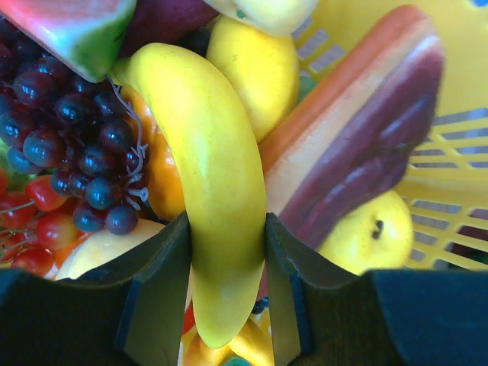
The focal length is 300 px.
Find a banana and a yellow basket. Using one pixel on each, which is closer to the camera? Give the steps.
Banana: pixel (195, 106), depth ≈ 11.2 cm
Yellow basket: pixel (443, 187), depth ≈ 23.8 cm
Compare the depths: 11.2 < 23.8
Closer: banana
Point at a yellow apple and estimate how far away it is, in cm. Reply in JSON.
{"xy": [371, 238], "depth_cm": 20.1}
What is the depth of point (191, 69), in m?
0.117
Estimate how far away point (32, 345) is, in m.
0.039
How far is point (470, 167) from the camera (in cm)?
20.7
